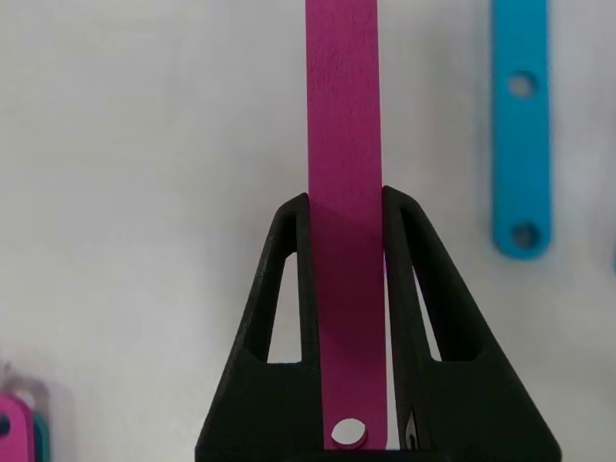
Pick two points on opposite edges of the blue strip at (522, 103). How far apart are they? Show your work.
True span ≈ 1.9 cm
Edges: (492, 103), (550, 103)
Span in the image = 550 - 492 = 58 px
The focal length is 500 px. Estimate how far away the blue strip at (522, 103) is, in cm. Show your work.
Depth = focal length × true span / span in the image = 500 × 1.9 / 58 = 16.4 cm
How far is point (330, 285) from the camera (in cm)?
12.7
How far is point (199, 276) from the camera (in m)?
0.17
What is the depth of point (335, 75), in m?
0.12
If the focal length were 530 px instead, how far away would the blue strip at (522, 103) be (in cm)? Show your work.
Depth = focal length × true span / span in the image = 530 × 1.9 / 58 = 17.4 cm
